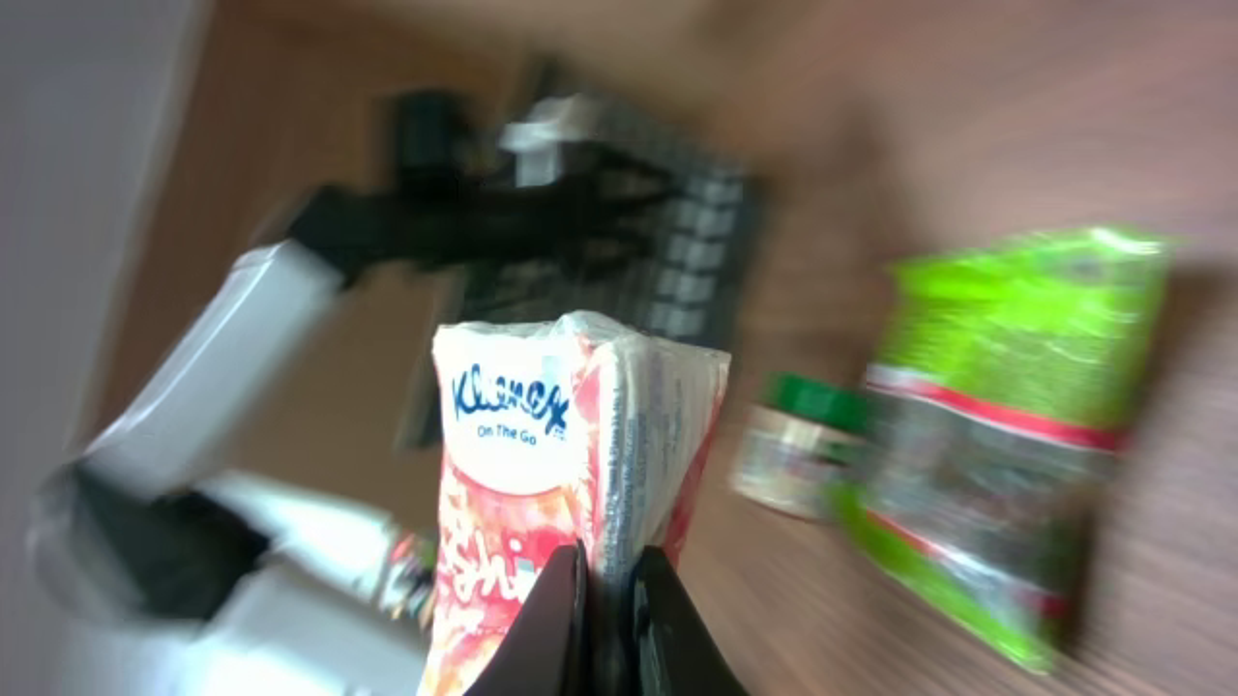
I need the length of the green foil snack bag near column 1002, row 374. 18.0 centimeters
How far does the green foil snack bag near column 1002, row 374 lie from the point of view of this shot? 29.3 centimeters
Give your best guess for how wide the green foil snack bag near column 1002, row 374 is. 12.2 centimeters
